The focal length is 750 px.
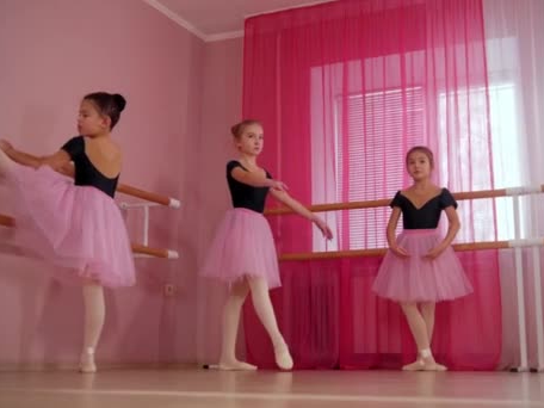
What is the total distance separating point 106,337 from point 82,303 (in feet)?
0.84

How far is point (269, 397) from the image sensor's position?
1.43m

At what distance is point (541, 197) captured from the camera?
374cm

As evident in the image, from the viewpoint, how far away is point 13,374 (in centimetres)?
274

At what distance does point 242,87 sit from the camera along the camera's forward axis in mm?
4644

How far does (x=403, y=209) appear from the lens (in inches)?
146

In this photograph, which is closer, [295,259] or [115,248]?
[115,248]

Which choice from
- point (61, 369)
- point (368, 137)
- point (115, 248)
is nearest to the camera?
point (115, 248)

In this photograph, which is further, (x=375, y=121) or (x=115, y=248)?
(x=375, y=121)

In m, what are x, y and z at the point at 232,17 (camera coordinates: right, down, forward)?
(-0.25, -1.16, 4.67)

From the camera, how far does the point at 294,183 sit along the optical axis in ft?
14.0

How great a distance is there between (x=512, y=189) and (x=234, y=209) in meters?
1.30

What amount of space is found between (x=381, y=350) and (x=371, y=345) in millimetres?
56

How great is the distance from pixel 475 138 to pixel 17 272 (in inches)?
91.1

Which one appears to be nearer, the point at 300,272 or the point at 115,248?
the point at 115,248

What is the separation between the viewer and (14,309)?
128 inches

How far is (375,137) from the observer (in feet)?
13.3

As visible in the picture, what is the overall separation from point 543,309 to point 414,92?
130cm

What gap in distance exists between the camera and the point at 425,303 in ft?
11.8

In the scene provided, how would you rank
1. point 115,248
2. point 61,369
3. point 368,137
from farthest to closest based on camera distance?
point 368,137 → point 61,369 → point 115,248

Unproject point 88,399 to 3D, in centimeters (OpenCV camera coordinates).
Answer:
(-34, 36, 140)

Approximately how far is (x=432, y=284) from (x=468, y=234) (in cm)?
44

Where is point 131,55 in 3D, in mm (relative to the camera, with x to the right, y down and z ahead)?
(-788, -835, 4246)
